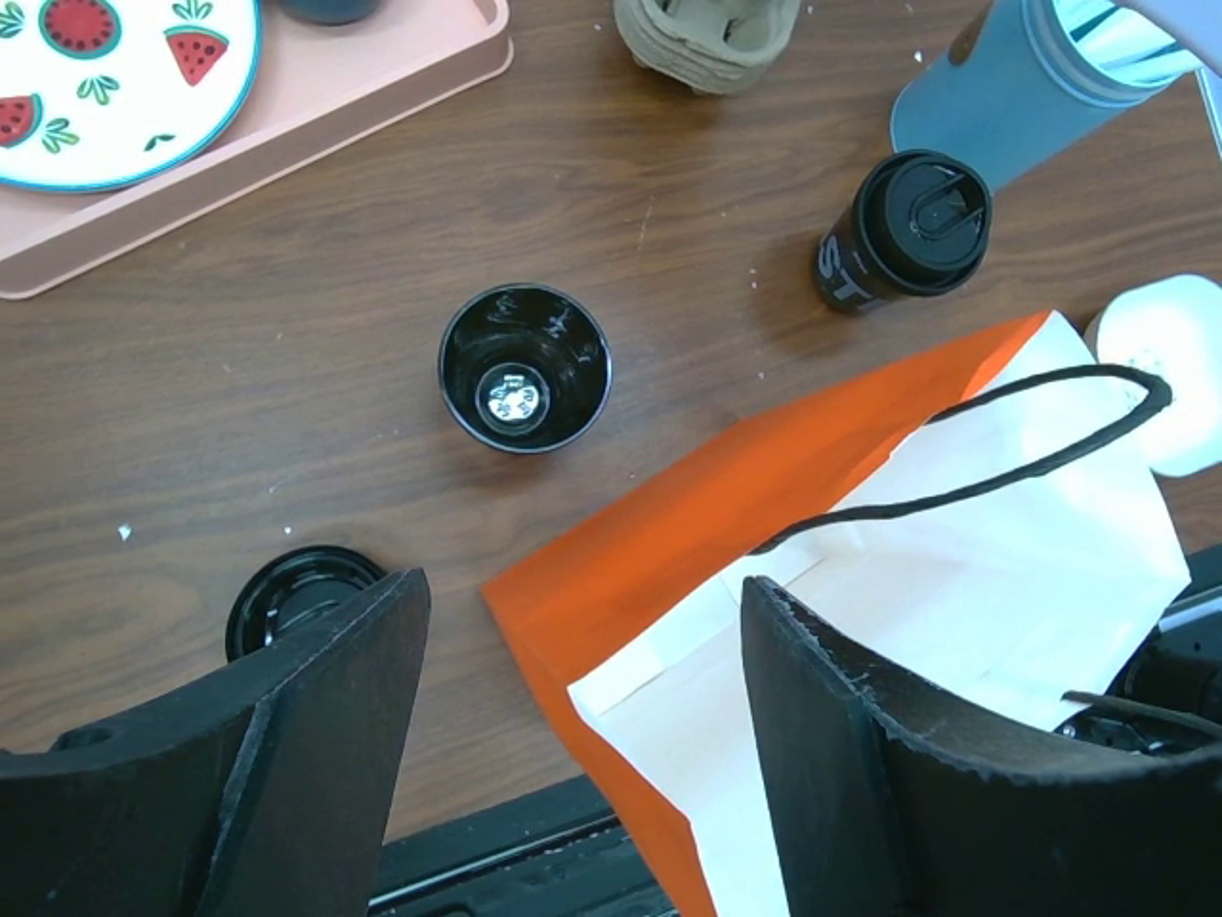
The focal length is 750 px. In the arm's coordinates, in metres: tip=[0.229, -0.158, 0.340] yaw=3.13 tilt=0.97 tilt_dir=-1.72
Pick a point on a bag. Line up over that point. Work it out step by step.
Bag: at (1016, 593)
Where the gripper would land: (497, 564)
Error right in the image ≈ 0.171 m
Error up in the image ≈ -0.007 m
Image right, in the arm's axes = (cos(yaw), sin(yaw)) = (cos(3.13), sin(3.13)) = (-1.000, 0.012)
Image up, in the arm's axes = (-sin(yaw), cos(yaw)) = (-0.012, -1.000)
Move = error right × image right + error up × image up = 0.171 × (-1.000, 0.012) + (-0.007) × (-0.012, -1.000) = (-0.171, 0.009) m
Goal = tip + move = (0.229, -0.158) + (-0.171, 0.009) = (0.058, -0.149) m
Distance to move = √((-0.171)² + 0.009²) = 0.171 m
Lined up already (within 0.02 m)? 0.171 ≥ 0.02, so no
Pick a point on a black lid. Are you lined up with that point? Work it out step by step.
Black lid: at (308, 581)
Where the gripper would land: (497, 564)
Error right in the image ≈ -0.106 m
Error up in the image ≈ -0.009 m
Image right, in the arm's axes = (cos(yaw), sin(yaw)) = (cos(3.13), sin(3.13)) = (-1.000, 0.012)
Image up, in the arm's axes = (-sin(yaw), cos(yaw)) = (-0.012, -1.000)
Move = error right × image right + error up × image up = -0.106 × (-1.000, 0.012) + (-0.009) × (-0.012, -1.000) = (0.106, 0.008) m
Goal = tip + move = (0.229, -0.158) + (0.106, 0.008) = (0.335, -0.150) m
Distance to move = √(0.106² + 0.008²) = 0.106 m
Lined up (within 0.02 m)? 0.106 ≥ 0.02, so no
